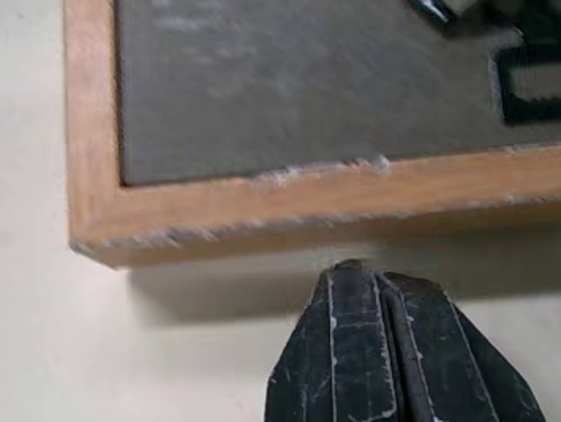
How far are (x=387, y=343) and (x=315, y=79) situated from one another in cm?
5.2

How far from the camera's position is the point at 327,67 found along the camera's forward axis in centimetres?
11.1

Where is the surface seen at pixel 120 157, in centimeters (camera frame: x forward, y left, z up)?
(11.2, 2.8, 0.9)

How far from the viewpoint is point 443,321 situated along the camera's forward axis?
0.271ft

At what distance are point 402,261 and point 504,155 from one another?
0.029 meters

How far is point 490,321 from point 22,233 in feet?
0.315

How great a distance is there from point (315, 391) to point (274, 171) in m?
0.047

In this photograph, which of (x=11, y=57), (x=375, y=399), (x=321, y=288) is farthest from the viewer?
(x=11, y=57)

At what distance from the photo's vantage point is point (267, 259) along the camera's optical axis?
0.122 m

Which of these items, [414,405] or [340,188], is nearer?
[414,405]

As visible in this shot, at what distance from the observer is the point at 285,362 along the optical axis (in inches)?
3.04

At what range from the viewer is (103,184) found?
111 millimetres

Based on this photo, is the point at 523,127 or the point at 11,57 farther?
the point at 11,57

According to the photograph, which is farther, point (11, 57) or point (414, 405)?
point (11, 57)

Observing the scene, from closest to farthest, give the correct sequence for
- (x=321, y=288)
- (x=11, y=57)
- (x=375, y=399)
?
(x=375, y=399), (x=321, y=288), (x=11, y=57)

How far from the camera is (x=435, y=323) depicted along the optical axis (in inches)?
3.21

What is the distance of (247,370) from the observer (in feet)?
0.378

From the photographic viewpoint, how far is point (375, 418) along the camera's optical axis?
63mm

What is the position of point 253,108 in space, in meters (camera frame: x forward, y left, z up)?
(0.110, 0.004, 0.018)

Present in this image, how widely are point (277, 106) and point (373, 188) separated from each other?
0.073ft

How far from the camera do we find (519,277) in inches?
4.53

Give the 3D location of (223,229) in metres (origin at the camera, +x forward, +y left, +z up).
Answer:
(0.107, 0.009, -0.003)
